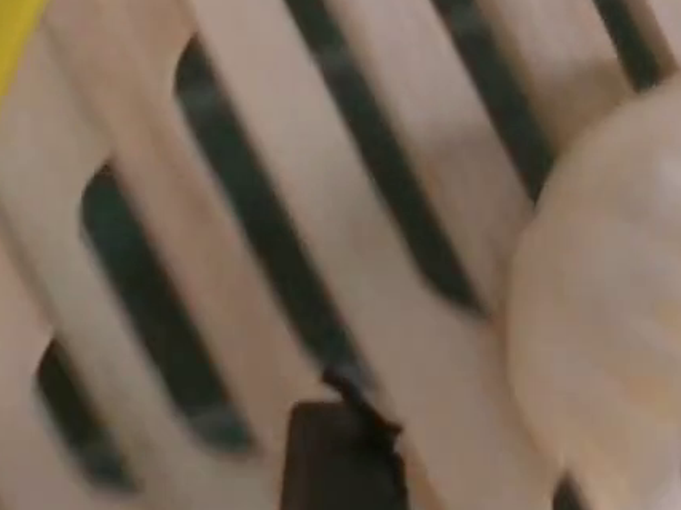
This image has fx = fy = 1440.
How far away from the viewer does the point at (3, 279) sit (mm)?
=> 149 mm
distance from camera to the point at (2, 507) (mm)?
=> 153 mm
what's the real distance the point at (492, 443) to the point at (3, 279)
Report lengths in mm.
=> 56 mm
i need the depth for the point at (373, 8)
Report lengths in mm.
=> 154 mm
What's the depth to the point at (509, 260) (mm)?
=> 158 mm
How far into the scene is the point at (453, 98), counting from the camera (mm)?
=> 156 mm
What's the distance to the point at (291, 368) from the camera position (mm)?
=> 157 mm
